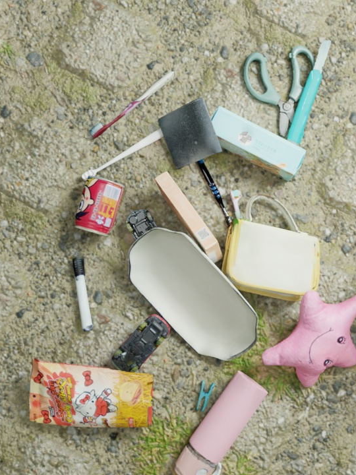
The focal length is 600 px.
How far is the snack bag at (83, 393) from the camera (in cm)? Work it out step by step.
Opposite edges: (29, 390), (152, 404)
True size ≈ 20.9 cm
Size in the image = √((152 − 29)² + (404 − 390)²) = 124 px
Depth = focal length × true size ÷ size in the image = 600 × 20.9 ÷ 124 = 101.1 cm
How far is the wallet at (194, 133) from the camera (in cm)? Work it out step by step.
Opposite edges: (181, 106), (202, 159)
True size ≈ 9.9 cm
Size in the image = √((202 − 181)² + (159 − 106)²) = 57 px
Depth = focal length × true size ÷ size in the image = 600 × 9.9 ÷ 57 = 104.2 cm
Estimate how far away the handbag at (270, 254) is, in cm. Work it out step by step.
Opposite edges: (270, 197), (270, 297)
True size ≈ 17.5 cm
Size in the image = 297 − 197 = 100 px
Depth = focal length × true size ÷ size in the image = 600 × 17.5 ÷ 100 = 105.0 cm
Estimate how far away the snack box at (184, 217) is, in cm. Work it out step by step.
Opposite edges: (158, 175), (220, 260)
True size ≈ 17.7 cm
Size in the image = √((220 − 158)² + (260 − 175)²) = 105 px
Depth = focal length × true size ÷ size in the image = 600 × 17.7 ÷ 105 = 101.1 cm
